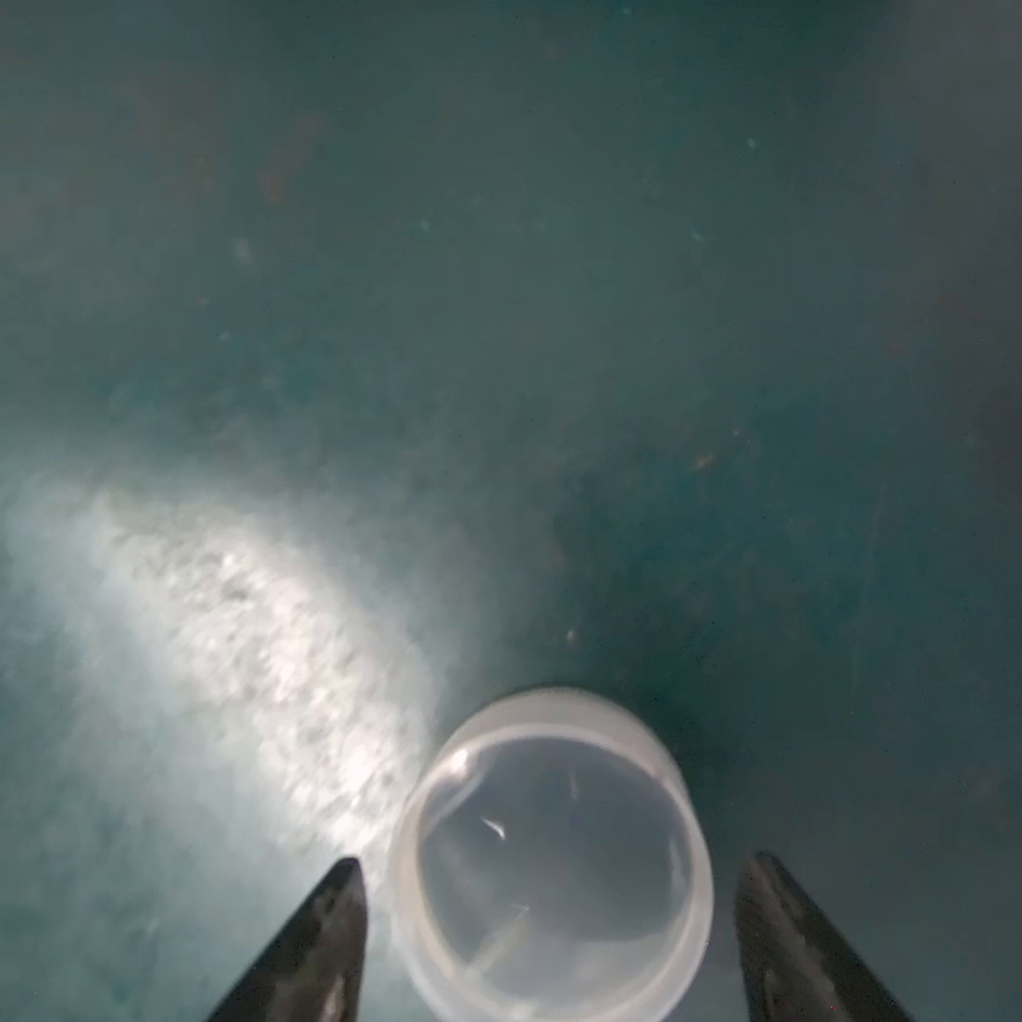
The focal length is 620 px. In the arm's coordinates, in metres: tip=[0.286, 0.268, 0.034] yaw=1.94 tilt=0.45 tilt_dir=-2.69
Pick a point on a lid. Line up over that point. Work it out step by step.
Lid: at (559, 942)
Where the gripper would land: (554, 835)
Error right in the picture ~ 0.001 m
Error up in the picture ~ -0.019 m
Picture right, in the arm's axes = (cos(yaw), sin(yaw)) = (cos(1.94), sin(1.94)) = (-0.361, 0.933)
Picture up, in the arm's axes = (-sin(yaw), cos(yaw)) = (-0.933, -0.361)
Move = error right * picture right + error up * picture up = 0.001 * (-0.361, 0.933) + (-0.019) * (-0.933, -0.361) = (0.017, 0.008) m
Goal = tip + move = (0.286, 0.268) + (0.017, 0.008) = (0.303, 0.276) m
Length of the move = sqrt(0.017**2 + 0.008**2) = 0.019 m
Lined up before the move (within 0.02 m)? 0.019 < 0.02, so yes
